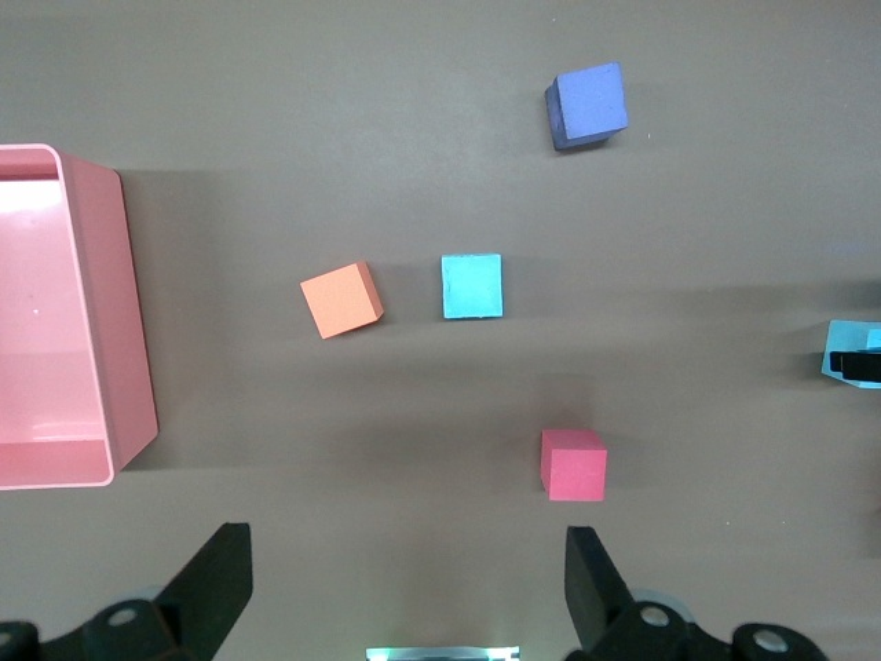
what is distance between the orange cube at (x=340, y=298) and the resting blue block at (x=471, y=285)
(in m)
approx. 0.130 metres
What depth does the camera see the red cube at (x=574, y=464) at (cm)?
approx. 56.0 centimetres
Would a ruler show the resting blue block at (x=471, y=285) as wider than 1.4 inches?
yes
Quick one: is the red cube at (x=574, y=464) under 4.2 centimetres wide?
no
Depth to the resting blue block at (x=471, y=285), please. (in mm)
approx. 529 millimetres
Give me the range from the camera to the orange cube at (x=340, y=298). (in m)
approx. 0.527 metres
